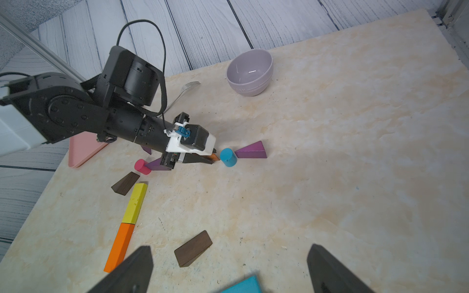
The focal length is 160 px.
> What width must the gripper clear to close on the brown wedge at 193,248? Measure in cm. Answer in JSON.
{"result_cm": 3.2}
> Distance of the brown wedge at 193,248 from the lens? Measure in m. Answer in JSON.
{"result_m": 0.292}
